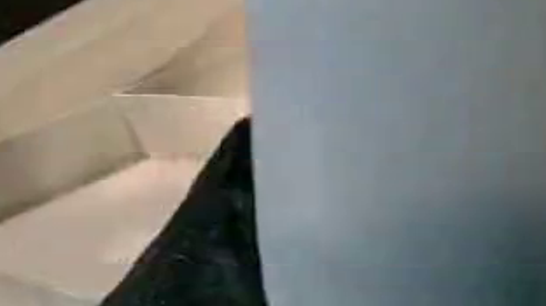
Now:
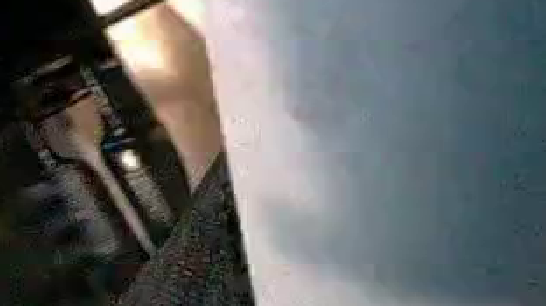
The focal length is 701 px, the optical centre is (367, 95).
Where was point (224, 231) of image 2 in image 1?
on the gripper
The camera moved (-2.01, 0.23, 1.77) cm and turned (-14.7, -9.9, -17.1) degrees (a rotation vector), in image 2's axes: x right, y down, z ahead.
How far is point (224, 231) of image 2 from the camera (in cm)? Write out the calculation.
In image 1: it moves with the camera, so can't triangulate
Depth by eye: about 8.1 cm
